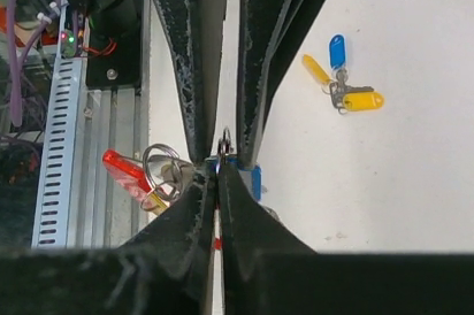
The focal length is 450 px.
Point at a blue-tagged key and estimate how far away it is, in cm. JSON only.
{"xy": [337, 47], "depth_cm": 55.4}
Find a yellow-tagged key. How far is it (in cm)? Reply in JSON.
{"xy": [367, 99], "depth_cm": 52.5}
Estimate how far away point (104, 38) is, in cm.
58.1
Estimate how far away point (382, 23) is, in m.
0.581
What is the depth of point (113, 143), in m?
0.530
